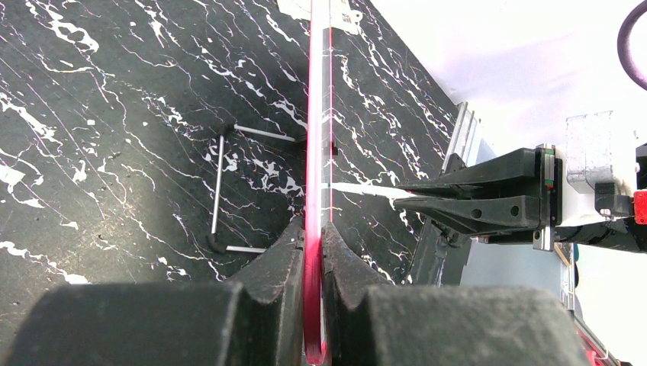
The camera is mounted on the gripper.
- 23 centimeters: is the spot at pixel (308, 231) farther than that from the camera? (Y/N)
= N
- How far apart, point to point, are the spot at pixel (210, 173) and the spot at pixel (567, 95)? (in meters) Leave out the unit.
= 0.758
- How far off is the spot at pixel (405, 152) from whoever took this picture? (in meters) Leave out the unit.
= 0.610
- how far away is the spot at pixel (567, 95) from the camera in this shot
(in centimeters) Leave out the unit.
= 70.1
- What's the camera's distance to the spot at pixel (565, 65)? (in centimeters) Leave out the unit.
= 66.0
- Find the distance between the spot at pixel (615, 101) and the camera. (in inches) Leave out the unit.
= 26.5
